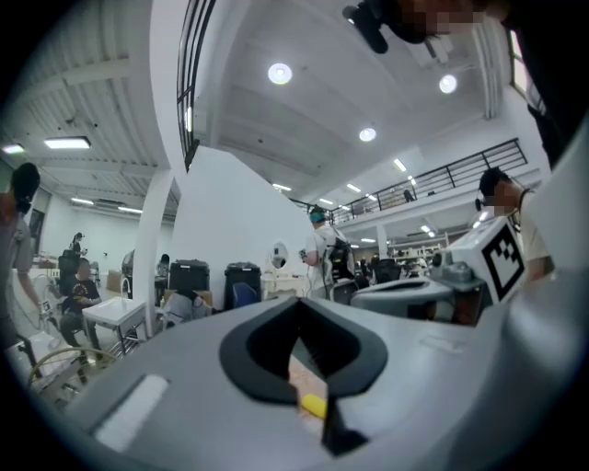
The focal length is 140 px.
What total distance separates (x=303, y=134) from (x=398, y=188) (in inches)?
175.69

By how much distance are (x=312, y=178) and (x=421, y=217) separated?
20.113 ft

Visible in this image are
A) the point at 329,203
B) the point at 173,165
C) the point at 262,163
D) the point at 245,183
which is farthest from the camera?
the point at 329,203

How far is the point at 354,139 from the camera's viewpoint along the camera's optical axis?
17.100 ft

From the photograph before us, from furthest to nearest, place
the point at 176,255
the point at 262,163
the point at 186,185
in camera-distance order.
the point at 262,163 → the point at 186,185 → the point at 176,255

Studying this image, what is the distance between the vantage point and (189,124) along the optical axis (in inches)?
79.69

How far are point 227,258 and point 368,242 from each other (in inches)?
297.58

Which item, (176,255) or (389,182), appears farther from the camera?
(389,182)

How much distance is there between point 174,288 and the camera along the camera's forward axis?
148.2cm

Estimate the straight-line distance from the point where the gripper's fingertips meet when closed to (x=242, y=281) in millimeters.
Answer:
2204

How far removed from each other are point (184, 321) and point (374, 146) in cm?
753.5

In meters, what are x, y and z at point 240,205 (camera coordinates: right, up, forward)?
(-1.269, 0.542, 3.041)

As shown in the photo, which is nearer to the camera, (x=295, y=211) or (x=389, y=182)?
(x=295, y=211)

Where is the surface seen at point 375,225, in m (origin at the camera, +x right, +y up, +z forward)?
(3.024, 0.125, 4.892)

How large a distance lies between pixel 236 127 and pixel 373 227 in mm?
6955

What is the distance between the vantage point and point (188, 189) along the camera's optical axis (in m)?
2.454

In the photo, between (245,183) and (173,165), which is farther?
(245,183)

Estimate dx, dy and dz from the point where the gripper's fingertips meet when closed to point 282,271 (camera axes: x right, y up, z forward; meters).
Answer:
(-0.344, -0.987, 3.166)

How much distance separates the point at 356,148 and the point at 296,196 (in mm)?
4893

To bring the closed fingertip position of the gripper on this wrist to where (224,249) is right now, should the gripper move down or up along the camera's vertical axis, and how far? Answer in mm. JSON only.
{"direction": "down", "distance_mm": 374}

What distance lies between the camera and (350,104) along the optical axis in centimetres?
371.7

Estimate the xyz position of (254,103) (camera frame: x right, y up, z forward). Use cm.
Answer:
(-147.9, 449.4, 383.4)

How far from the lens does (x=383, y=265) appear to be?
2.504 m

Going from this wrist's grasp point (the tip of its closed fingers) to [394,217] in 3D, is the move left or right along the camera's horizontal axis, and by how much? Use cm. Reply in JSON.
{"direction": "right", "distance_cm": 341.2}

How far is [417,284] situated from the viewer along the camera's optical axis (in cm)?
12.9

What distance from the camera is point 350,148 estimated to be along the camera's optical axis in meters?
5.851

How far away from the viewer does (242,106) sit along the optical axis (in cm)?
388.2
